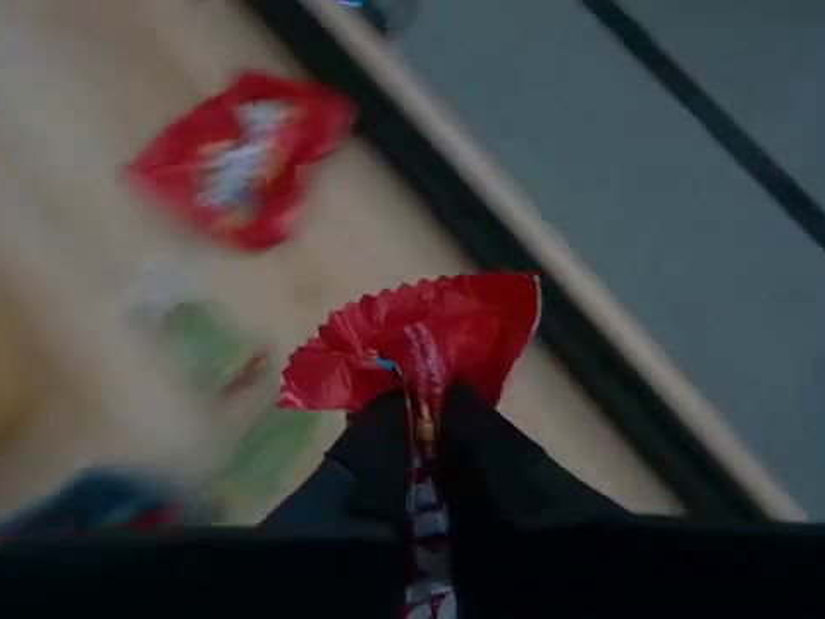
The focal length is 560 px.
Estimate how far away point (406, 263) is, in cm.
24.6
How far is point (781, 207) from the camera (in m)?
1.002
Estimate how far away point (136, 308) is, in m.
0.230
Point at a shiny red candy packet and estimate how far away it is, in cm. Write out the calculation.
Pixel: (220, 169)
Edge pixels: (196, 225), (278, 78)
Apparent span = sqrt((278 - 196)^2 + (225 - 78)^2) = 168 px
True span: about 7.4 cm
Distance = focal length * true span / apparent span = 560 * 7.4 / 168 = 24.7 cm
